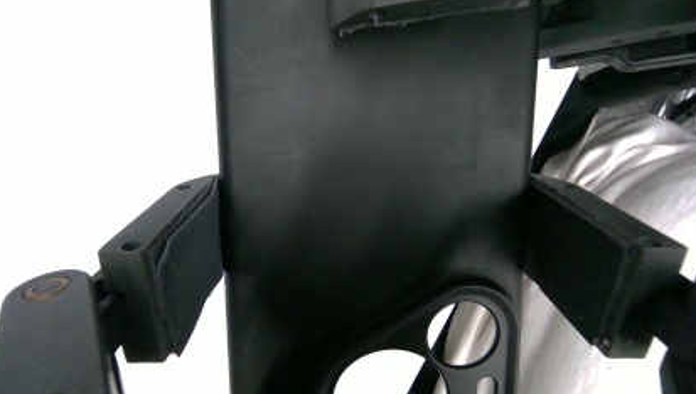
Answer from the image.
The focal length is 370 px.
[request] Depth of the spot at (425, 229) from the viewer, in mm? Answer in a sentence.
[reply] From the viewpoint of this photo, the spot at (425, 229) is 85 mm away.
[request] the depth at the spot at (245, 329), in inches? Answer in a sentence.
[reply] In camera coordinates, the spot at (245, 329) has a depth of 3.5 in.
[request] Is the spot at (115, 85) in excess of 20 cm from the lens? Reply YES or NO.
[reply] NO.
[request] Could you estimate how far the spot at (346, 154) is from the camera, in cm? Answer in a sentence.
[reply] Measured from the camera, the spot at (346, 154) is 8.2 cm away.
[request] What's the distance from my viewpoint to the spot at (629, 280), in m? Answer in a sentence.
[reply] Looking through the camera, the spot at (629, 280) is about 0.062 m away.
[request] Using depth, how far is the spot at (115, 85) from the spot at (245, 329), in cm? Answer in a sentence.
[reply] The estimated distance from the spot at (245, 329) to the spot at (115, 85) is 13.5 cm.
